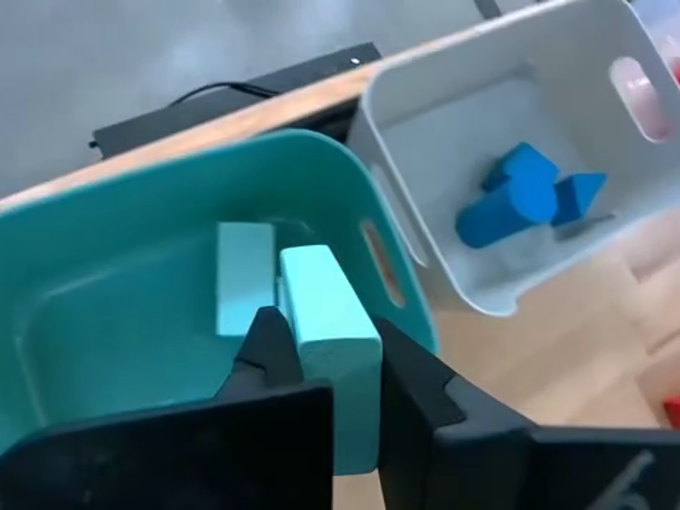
Looking through the camera, the light teal block located at [325, 315] is about 90 millimeters away.
Looking through the camera, the point at [489, 172] is about 322 millimeters away.
Looking through the camera, the point at [482, 150] is about 325 millimeters away.
Looking through the camera, the white bin located at [676, 156] is about 290 millimeters away.
Looking through the camera, the point at [143, 64] is about 1132 millimeters away.
Looking through the camera, the point at [378, 231] is about 223 millimeters away.
